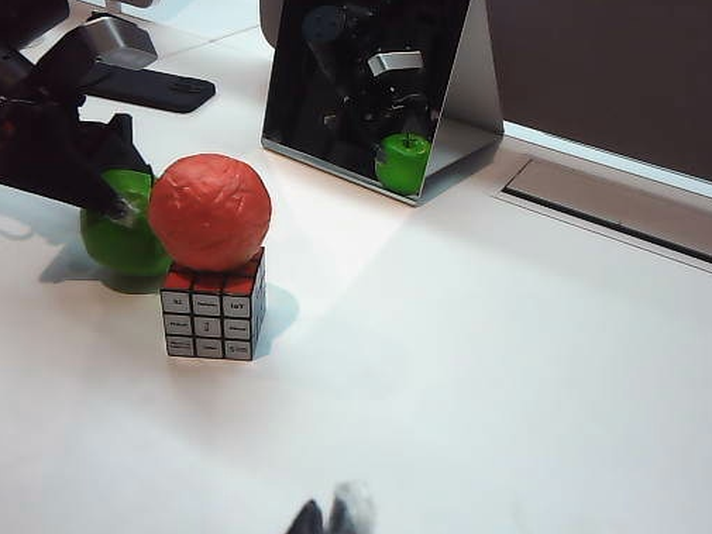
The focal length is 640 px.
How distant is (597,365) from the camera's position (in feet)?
1.516

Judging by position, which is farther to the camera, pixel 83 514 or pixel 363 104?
pixel 363 104

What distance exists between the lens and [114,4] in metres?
1.039

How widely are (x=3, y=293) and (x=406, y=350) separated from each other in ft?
0.977

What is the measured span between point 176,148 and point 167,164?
0.112 feet

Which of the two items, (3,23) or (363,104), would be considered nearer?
(3,23)

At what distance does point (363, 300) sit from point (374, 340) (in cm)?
4.5

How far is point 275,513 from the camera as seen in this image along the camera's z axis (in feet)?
1.158

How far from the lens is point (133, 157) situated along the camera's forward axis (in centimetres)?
51.9

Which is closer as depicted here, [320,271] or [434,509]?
[434,509]

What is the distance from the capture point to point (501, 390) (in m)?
0.436

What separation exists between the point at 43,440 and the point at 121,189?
0.602ft

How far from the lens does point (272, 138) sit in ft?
2.269

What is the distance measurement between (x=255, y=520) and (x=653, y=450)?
25.0 centimetres

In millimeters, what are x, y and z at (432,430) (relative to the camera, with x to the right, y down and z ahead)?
(48, 104, 405)

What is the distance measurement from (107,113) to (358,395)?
1.626 feet

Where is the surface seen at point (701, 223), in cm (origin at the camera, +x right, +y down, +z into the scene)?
(35.2, -4.5, 63.8)

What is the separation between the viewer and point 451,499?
0.366m

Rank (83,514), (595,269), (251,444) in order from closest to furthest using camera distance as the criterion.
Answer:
(83,514) < (251,444) < (595,269)

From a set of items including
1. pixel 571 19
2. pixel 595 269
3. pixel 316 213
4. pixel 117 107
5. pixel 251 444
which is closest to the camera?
pixel 251 444

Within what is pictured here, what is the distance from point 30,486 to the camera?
360 mm

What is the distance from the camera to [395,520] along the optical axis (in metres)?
0.353

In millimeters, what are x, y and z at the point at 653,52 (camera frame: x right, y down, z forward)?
(302, -218, 638)
